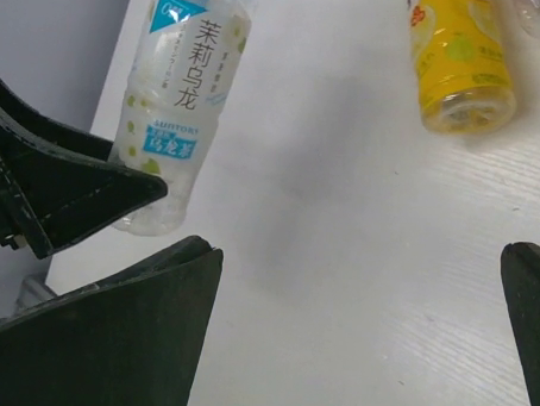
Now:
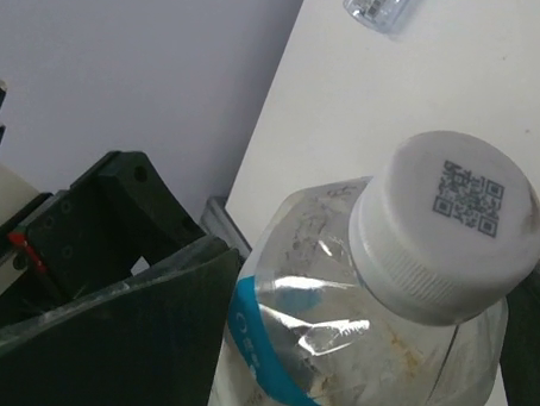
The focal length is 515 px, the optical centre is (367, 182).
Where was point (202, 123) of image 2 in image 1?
hidden
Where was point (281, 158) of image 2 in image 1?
hidden
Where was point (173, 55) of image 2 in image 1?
out of view
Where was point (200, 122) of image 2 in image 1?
hidden
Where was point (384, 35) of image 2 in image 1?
hidden
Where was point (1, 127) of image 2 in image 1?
out of view
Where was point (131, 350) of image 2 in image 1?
on the gripper
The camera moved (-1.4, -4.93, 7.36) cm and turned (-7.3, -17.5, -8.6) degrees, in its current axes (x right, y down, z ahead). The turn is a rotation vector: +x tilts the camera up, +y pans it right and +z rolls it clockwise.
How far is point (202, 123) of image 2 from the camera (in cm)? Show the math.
Same point in image 1: hidden, so can't triangulate
Depth ≈ 74.5 cm
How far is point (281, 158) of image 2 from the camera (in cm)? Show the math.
Same point in image 1: hidden, so can't triangulate
Depth ≈ 67.1 cm
